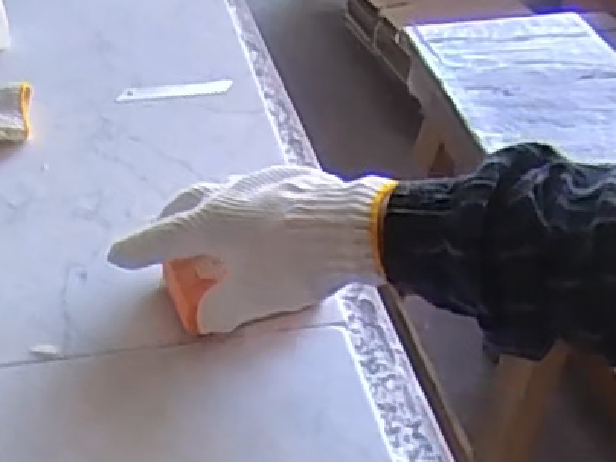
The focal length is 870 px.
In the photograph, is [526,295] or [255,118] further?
[255,118]

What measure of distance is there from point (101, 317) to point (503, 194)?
262 millimetres

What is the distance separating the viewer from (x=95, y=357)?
51.7cm

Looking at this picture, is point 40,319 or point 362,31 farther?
point 362,31

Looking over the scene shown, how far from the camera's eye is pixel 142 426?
482mm

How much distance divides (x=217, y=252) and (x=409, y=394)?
5.84 inches

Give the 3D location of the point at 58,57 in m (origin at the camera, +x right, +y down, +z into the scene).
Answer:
(-0.225, -0.157, 0.764)

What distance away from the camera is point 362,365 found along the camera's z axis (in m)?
0.54

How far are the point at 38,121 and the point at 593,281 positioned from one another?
1.507 ft

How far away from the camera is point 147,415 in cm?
48.8

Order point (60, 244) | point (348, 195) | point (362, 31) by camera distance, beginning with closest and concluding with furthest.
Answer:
point (348, 195) → point (60, 244) → point (362, 31)

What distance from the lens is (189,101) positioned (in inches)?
28.59

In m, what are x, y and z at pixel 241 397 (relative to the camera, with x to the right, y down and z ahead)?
(-0.039, 0.095, 0.500)

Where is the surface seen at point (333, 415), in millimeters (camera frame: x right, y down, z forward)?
(13, 104, 503)

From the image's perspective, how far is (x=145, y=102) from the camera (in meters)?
0.71

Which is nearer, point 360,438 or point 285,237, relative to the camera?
point 285,237

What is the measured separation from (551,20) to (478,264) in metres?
0.91

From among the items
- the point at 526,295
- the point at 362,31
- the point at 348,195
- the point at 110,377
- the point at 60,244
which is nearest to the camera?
the point at 526,295

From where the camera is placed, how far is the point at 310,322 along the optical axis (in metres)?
0.55

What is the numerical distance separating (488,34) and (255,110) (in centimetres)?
57.8

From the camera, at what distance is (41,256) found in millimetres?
576

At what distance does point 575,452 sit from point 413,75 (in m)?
0.66

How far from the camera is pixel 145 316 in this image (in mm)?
543
